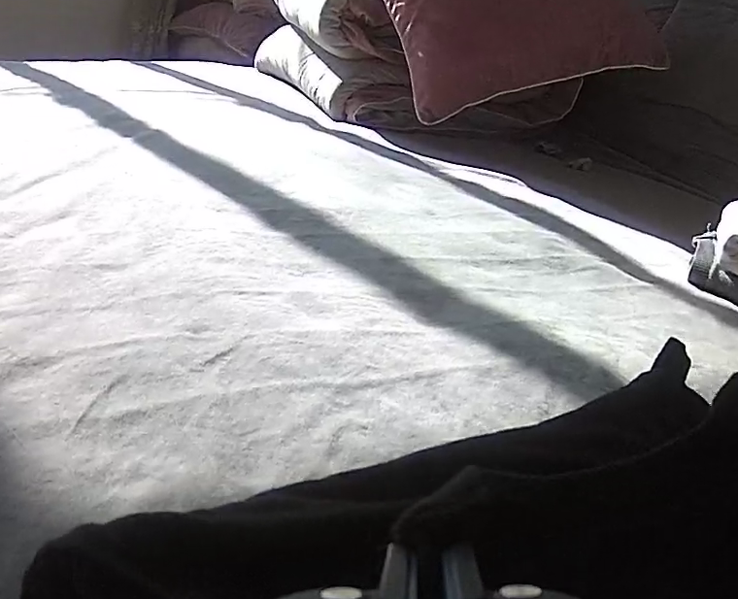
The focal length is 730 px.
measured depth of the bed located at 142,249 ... 50.5 cm
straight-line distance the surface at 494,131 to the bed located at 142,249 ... 88.5 cm
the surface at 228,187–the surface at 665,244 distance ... 51.1 cm
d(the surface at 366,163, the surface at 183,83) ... 60.9 cm
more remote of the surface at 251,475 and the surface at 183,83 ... The surface at 183,83
